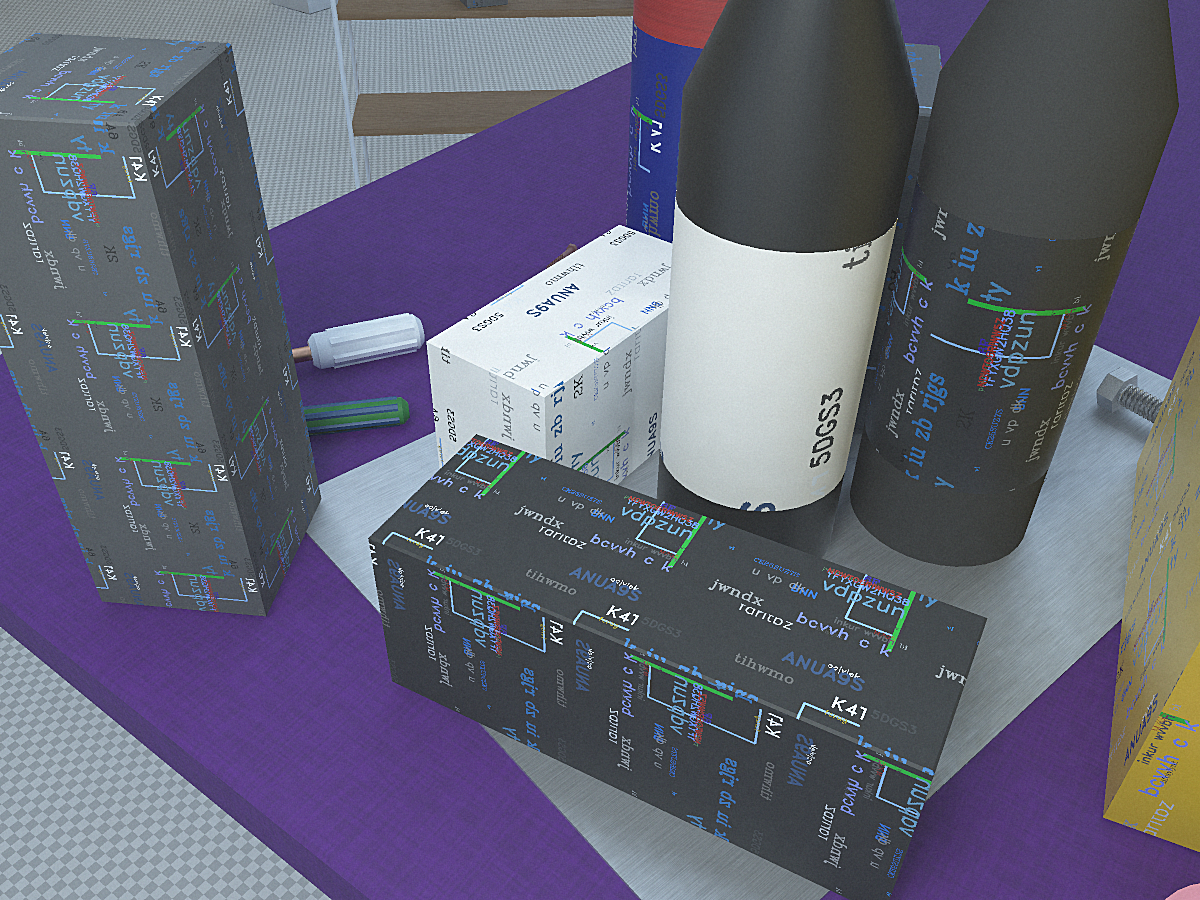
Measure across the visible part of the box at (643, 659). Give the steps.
Physical size ≈ 18.3 cm
Opposite edges: (372, 562), (936, 765)
Size in pixels = √((936 − 372)² + (765 − 562)²) = 599 px
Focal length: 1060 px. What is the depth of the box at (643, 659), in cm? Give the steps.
Distance from the camera = focal length × physical size / size in pixels = 1060 × 18.3 / 599 = 32.4 cm
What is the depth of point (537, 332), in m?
0.432
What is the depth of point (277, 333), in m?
0.402
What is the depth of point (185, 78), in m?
0.317
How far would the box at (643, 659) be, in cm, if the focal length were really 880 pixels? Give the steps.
Distance from the camera = focal length × physical size / size in pixels = 880 × 18.3 / 599 = 26.9 cm
